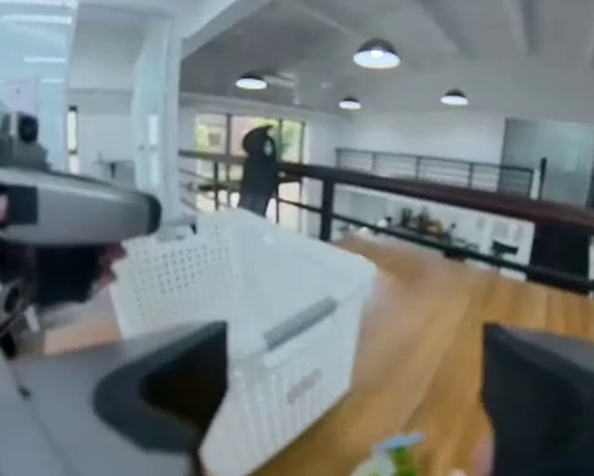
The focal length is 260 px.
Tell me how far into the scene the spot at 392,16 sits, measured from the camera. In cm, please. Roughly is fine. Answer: 344 cm
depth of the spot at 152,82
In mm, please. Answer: 2555 mm
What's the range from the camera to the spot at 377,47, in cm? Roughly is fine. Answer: 236 cm
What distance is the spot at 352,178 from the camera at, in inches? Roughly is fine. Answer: 44 in
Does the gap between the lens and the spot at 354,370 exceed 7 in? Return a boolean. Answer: true
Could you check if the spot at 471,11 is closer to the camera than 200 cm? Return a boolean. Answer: false
